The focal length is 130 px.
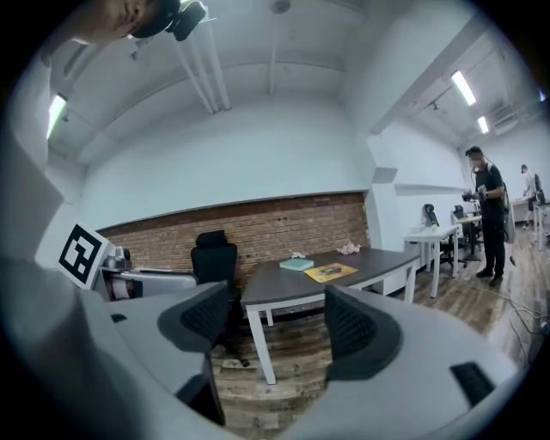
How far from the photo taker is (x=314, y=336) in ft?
3.45

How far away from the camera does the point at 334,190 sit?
1.36 meters

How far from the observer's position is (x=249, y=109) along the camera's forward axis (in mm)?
1420

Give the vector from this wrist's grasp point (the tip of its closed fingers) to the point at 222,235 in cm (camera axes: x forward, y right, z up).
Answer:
(113.5, -53.3, -9.0)

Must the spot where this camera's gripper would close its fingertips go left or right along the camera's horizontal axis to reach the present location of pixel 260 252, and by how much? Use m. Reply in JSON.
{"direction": "left", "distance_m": 0.156}

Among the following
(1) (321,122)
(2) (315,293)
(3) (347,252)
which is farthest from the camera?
(1) (321,122)

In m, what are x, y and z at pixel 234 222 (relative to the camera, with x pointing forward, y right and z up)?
(1.393, -0.461, -0.014)

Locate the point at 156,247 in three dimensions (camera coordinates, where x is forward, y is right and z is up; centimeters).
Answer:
(130.8, -153.9, -35.0)

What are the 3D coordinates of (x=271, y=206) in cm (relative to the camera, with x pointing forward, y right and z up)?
(143.2, -4.3, 15.8)

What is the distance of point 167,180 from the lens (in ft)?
4.17

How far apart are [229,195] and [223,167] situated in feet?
1.14

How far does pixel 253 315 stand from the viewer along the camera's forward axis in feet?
1.78

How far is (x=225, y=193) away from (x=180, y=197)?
21.48 inches

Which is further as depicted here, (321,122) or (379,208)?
(321,122)

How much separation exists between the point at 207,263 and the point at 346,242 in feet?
5.18

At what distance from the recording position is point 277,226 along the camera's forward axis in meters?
1.41

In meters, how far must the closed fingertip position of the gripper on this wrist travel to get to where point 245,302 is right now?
0.57

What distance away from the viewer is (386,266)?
643 millimetres

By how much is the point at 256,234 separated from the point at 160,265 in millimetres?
1349

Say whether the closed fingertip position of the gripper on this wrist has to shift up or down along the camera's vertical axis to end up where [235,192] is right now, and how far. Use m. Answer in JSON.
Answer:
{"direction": "up", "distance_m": 0.342}

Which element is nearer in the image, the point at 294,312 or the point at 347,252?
the point at 347,252

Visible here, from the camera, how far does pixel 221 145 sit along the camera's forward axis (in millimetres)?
1340

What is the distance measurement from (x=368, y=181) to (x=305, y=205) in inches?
34.18

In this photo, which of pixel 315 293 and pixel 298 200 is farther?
pixel 298 200

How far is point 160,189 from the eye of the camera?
1256 millimetres

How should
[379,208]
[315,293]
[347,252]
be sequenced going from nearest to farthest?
[315,293]
[347,252]
[379,208]

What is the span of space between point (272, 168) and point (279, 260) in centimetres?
99.9
